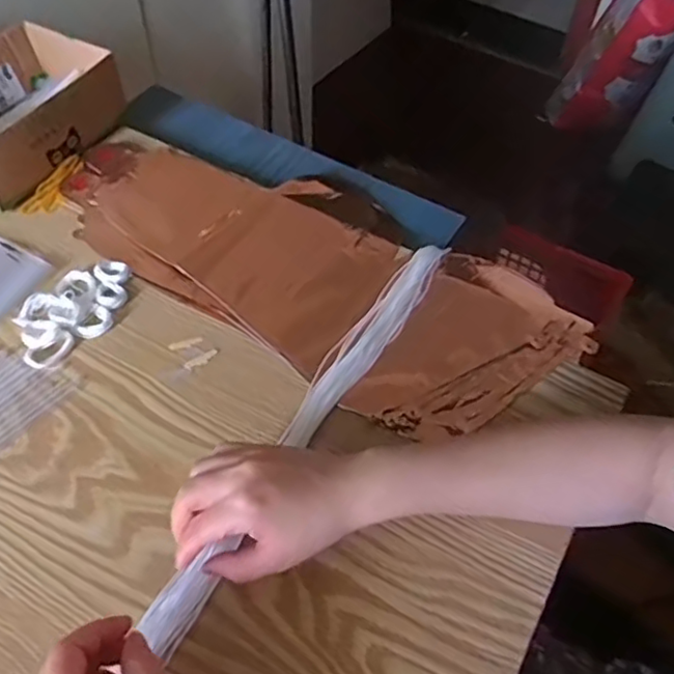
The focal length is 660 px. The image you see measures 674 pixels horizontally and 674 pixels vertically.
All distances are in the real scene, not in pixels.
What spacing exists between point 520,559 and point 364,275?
270 mm

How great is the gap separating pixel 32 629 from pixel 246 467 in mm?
169

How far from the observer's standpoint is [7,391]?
1.666ft

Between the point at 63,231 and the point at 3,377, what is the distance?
0.514 feet

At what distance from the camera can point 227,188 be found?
0.639 m

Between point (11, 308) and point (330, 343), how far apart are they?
0.268 m

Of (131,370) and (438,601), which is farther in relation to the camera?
(131,370)

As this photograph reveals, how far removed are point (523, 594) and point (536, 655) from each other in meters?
0.142

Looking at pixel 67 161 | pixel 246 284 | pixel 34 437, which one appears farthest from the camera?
pixel 67 161

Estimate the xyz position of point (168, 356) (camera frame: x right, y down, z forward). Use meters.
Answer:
(-0.135, 0.015, 0.530)

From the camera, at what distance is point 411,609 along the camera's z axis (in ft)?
1.390

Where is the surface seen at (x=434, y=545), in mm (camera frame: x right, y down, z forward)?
(66, 142, 448)

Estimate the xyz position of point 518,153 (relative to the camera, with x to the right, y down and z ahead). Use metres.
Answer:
(0.590, -0.594, 2.142)

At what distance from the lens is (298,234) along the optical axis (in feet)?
2.023

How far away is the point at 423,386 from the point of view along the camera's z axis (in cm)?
52.2

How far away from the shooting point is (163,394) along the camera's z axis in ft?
1.673

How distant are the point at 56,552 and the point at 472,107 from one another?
6.433 ft

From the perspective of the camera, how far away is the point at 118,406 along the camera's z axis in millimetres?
502

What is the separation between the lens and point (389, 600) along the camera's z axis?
16.76 inches

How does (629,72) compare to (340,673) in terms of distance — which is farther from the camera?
(629,72)

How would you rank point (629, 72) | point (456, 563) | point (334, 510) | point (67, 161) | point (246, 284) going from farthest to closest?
point (629, 72) > point (67, 161) > point (246, 284) > point (456, 563) > point (334, 510)

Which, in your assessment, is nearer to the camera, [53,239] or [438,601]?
[438,601]

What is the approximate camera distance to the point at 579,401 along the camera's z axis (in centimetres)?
52.2
